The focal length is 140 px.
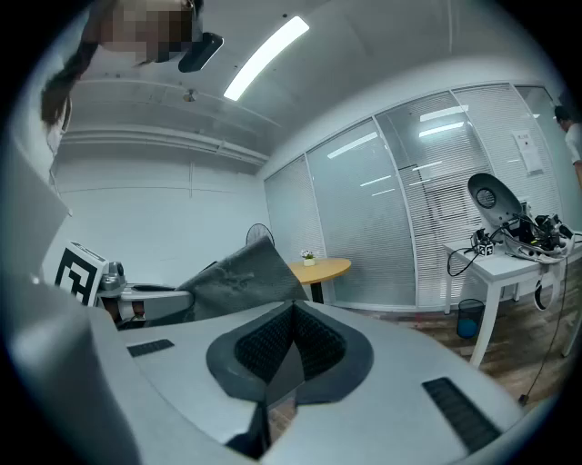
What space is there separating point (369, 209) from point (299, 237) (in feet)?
3.655

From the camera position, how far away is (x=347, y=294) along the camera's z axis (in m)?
1.699

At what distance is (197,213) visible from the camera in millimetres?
1914

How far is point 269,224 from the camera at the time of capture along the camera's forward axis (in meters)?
2.667

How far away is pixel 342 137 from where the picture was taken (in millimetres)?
1581

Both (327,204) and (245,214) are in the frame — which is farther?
(245,214)

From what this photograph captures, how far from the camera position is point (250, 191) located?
8.719ft

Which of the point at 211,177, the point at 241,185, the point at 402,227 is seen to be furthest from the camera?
the point at 241,185

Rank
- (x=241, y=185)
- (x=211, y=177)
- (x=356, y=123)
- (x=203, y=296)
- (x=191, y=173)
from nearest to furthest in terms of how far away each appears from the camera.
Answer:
(x=203, y=296)
(x=356, y=123)
(x=191, y=173)
(x=211, y=177)
(x=241, y=185)

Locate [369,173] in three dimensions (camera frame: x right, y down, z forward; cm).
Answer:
(89.4, -71.0, 142.2)

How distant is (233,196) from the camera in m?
2.378

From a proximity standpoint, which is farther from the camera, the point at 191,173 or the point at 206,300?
the point at 191,173

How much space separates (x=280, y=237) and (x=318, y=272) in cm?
141.7

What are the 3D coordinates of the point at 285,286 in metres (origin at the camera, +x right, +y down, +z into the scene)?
(-0.014, 0.093, 0.229)

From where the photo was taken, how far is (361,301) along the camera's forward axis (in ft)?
5.177

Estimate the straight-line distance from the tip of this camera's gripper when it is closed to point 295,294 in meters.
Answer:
0.138

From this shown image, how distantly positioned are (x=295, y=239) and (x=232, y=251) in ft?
3.592

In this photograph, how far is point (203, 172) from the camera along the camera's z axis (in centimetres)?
203.1

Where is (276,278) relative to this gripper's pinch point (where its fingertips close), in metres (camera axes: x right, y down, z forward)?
(-0.022, 0.024, 0.119)

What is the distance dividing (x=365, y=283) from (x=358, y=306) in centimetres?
35.6

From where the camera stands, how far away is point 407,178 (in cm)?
115.6

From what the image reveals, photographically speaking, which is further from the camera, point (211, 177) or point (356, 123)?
point (211, 177)

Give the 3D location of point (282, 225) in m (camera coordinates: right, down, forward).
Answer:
(-0.204, -0.131, 2.419)

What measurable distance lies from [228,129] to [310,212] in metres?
2.405

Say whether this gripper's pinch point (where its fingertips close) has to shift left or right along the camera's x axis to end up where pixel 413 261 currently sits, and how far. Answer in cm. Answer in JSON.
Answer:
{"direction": "right", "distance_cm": 128.3}

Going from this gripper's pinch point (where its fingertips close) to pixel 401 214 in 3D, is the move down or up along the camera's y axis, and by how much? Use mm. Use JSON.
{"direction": "up", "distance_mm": 250}

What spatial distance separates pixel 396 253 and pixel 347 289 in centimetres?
78.0
